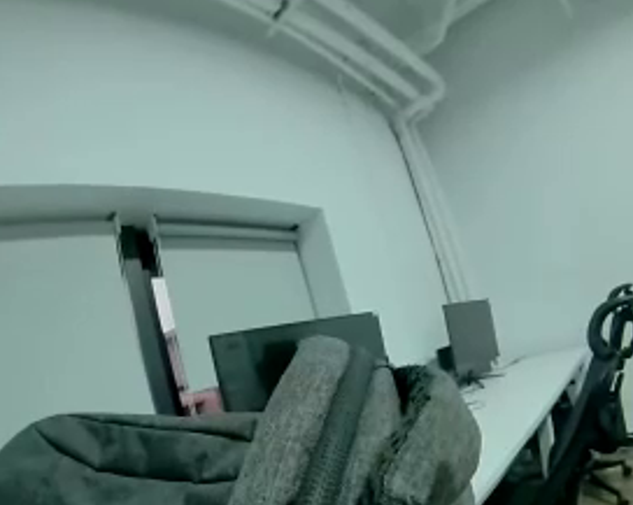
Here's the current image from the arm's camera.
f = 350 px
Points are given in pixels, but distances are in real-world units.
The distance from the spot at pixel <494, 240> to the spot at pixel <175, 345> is 2.22 meters.
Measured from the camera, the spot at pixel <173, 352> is 1.13 meters away.
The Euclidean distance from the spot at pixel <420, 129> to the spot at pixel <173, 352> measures 2.57 meters.
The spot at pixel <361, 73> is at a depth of 2.35 meters.
